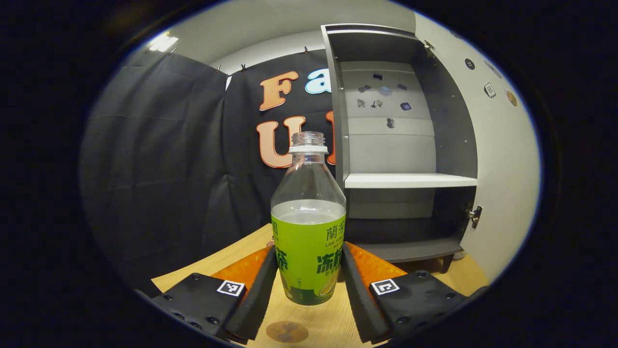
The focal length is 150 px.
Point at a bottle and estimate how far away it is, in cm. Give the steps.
Location: (307, 201)
Edge pixels: (271, 219), (345, 216)
Span in the image = √((345 − 271)² + (219 − 216)²) = 74 px
Real span ≈ 5.5 cm
Depth = focal length × real span / span in the image = 150 × 5.5 / 74 = 11.1 cm
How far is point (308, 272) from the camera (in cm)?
10.2
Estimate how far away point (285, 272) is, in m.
0.11
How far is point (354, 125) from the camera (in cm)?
54.8
